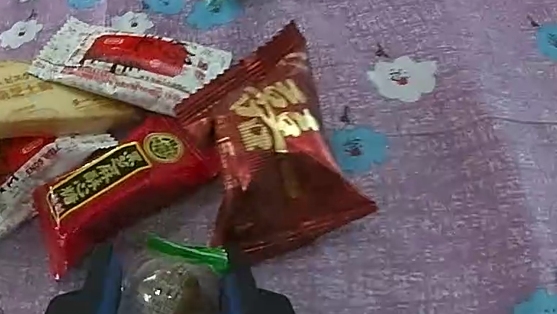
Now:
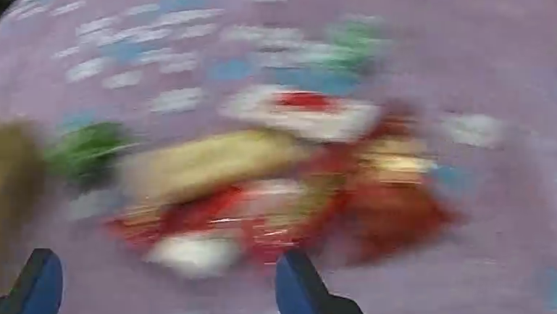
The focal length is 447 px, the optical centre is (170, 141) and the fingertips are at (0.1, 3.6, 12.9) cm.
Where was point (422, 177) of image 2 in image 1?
[323, 143]
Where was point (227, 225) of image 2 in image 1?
[22, 191]
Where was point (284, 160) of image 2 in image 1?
[114, 106]
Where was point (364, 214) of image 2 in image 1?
[233, 192]
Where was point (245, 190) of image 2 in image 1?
[51, 143]
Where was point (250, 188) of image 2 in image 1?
[58, 142]
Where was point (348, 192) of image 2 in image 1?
[210, 157]
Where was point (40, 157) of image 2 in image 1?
out of view
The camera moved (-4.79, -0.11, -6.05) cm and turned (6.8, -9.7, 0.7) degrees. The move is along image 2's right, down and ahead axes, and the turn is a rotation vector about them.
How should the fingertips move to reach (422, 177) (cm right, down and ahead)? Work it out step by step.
Match in image 1: (323, 143)
Lens distortion: too large to triangulate
Estimated depth ≈ 17.1 cm
Right of the camera ≈ 10.9 cm
Down from the camera ≈ 1.6 cm
From the fingertips = (right, down, depth) - fingertips = (10.9, 1.6, 17.1) - (0.1, 3.6, 12.9) = (10.8, -2.0, 4.2) cm
Is that point where the fingertips would close? no
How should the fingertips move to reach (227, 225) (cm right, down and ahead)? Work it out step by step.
Match in image 1: (22, 191)
Lens distortion: small
With the camera's turn undone = (22, 191) rotated by (-6.8, 9.7, -0.7) degrees = (101, 244)
Shift in x = 101 - 227 = -126 px
Pixels from centre = 101 - 170 = -69 px
Depth = (focal length × move right - pixels from centre × move ahead) / shift = (447 × (-4.79) - (-69) × (-6.05)) / (-126) = (-2141.13 - 417.45) / (-126) = -2558.58 / (-126) = 20.3 cm
Right of the camera = (x - centre x) × depth / focal length = (227 - 170) × 20.3 / 447 = 2.6 cm
Down from the camera = (y - centre y) × depth / focal length = (225 - 141) × 20.3 / 447 = 3.8 cm
From the fingertips = (right, down, depth) - fingertips = (2.6, 3.8, 20.3) - (0.1, 3.6, 12.9) = (2.5, 0.2, 7.4) cm
Is that point where the fingertips would close? no
